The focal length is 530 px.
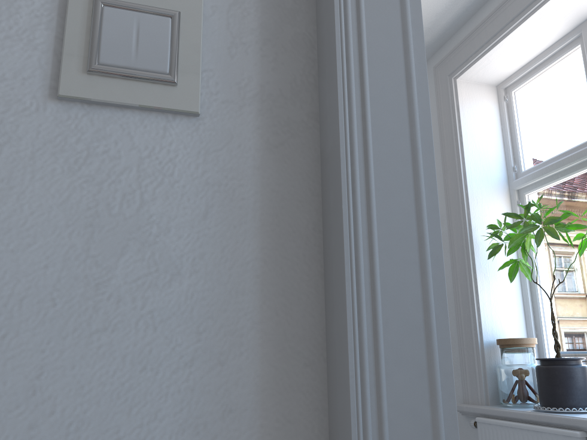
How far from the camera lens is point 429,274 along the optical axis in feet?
1.57

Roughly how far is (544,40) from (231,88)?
2.86 m

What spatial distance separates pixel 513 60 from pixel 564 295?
1.35m

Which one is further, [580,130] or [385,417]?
[580,130]

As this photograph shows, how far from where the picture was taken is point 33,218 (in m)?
0.44

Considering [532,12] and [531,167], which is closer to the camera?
[532,12]

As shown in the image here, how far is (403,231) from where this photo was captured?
19.1 inches

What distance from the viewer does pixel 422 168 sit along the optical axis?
51 cm

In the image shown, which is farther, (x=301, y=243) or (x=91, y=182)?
(x=301, y=243)

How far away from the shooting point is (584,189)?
270cm

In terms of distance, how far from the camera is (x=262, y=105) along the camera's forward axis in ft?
1.73

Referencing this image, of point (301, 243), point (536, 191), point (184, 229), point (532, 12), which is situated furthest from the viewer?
point (536, 191)

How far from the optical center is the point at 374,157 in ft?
1.63

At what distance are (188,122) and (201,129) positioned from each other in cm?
1

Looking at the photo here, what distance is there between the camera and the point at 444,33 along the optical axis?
10.7 feet

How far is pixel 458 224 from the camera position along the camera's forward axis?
122 inches

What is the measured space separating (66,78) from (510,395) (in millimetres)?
2690

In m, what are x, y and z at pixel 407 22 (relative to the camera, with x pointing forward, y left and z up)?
(0.55, -0.12, 0.20)

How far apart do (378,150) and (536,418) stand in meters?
2.31

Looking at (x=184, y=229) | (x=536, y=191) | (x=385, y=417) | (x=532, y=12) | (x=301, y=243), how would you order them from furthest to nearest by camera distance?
(x=536, y=191)
(x=532, y=12)
(x=301, y=243)
(x=184, y=229)
(x=385, y=417)

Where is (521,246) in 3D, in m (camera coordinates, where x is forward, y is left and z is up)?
(2.72, -1.17, -0.13)

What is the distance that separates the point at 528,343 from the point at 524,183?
93 centimetres

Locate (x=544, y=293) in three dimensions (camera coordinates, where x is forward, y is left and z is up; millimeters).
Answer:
(2906, -1383, -407)
